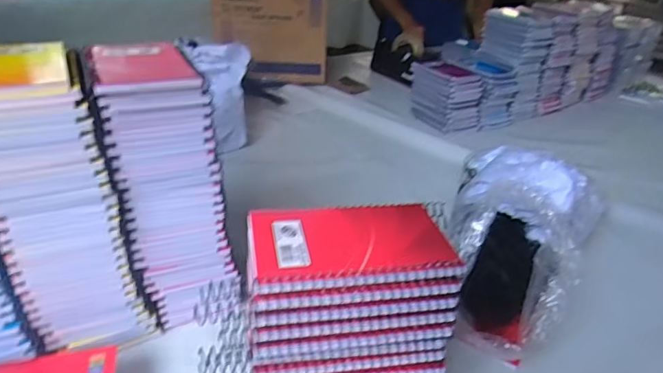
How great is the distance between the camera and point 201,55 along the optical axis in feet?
3.136

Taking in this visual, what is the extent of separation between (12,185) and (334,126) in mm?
785

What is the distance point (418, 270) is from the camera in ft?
0.969

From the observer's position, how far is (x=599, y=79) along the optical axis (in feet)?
4.289

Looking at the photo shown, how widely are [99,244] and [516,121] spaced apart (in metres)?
1.012

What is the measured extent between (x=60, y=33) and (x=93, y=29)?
0.444ft

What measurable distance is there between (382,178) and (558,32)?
0.623 meters

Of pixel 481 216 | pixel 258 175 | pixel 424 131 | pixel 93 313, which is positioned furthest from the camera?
pixel 424 131

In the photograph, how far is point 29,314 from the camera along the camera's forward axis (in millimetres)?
438

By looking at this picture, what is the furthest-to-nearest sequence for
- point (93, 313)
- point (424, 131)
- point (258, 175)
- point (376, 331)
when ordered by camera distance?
1. point (424, 131)
2. point (258, 175)
3. point (93, 313)
4. point (376, 331)

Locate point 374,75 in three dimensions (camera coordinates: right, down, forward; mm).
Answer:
(128, -326, 1412)

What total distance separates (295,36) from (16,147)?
0.929 m

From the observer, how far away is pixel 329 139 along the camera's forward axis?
1066 millimetres

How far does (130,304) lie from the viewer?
18.90 inches

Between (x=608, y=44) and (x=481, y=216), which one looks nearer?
(x=481, y=216)

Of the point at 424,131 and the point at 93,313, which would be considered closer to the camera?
the point at 93,313

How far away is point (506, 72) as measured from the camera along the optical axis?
108.4cm

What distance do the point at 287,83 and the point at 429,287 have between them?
102.6cm

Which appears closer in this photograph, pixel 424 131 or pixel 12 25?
pixel 424 131

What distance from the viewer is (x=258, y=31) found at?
1.218m

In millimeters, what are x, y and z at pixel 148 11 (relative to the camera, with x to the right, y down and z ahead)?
(-868, -830, 2309)

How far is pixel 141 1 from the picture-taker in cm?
229.0

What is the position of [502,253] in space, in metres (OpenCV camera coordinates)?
(0.220, 0.087, 0.614)
